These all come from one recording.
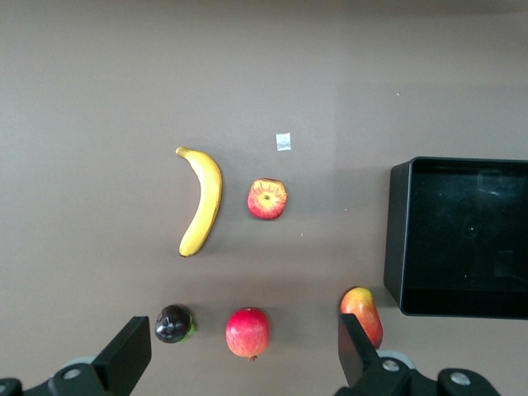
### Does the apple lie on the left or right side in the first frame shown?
Right

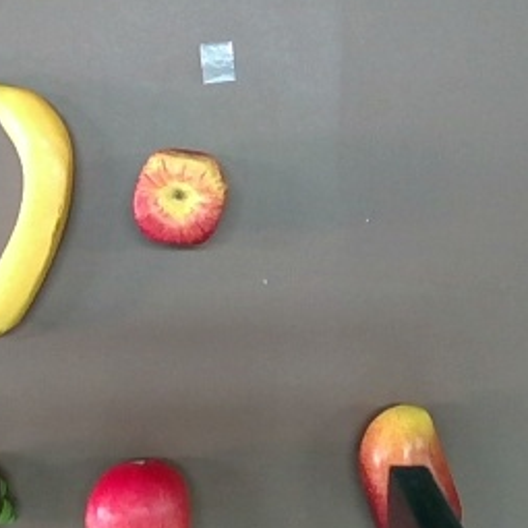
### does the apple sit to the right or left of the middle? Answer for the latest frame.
Left

